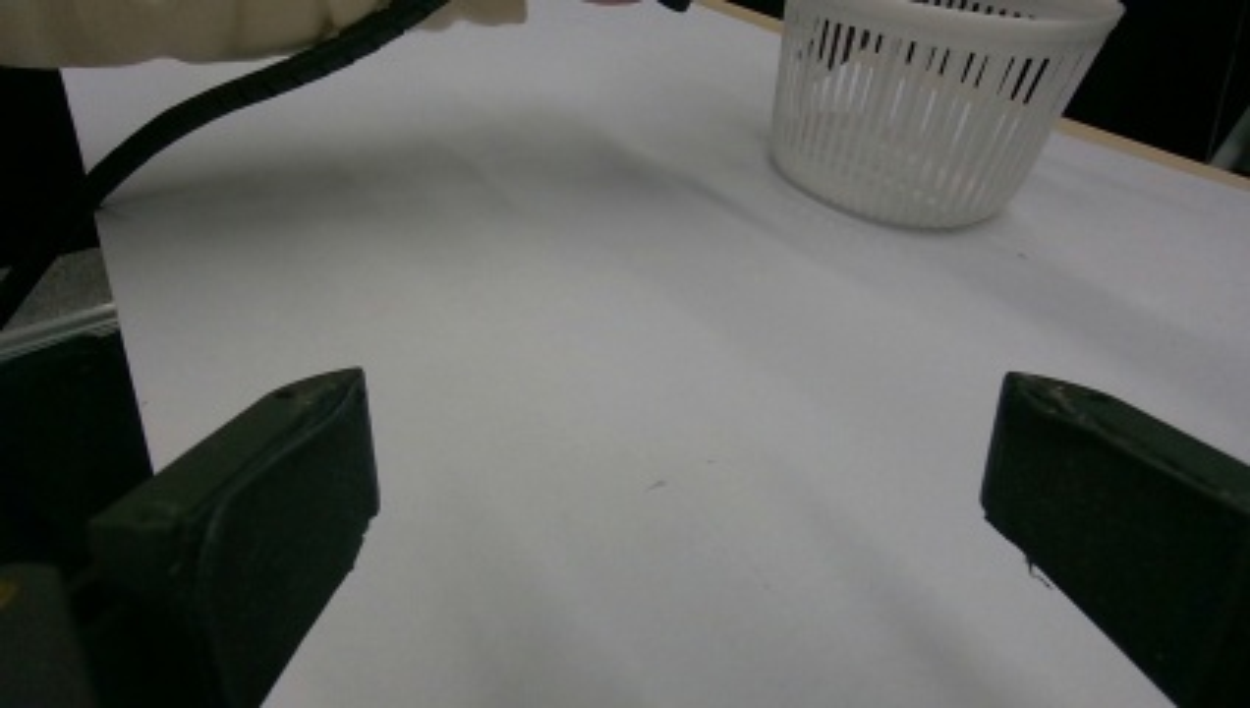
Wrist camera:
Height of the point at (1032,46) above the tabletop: 3.3 inches
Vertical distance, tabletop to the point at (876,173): 1.0 inches
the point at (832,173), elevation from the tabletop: 0.7 inches
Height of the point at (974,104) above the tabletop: 2.4 inches
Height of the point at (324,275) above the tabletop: 0.0 inches
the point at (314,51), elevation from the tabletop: 2.7 inches
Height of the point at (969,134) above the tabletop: 1.9 inches
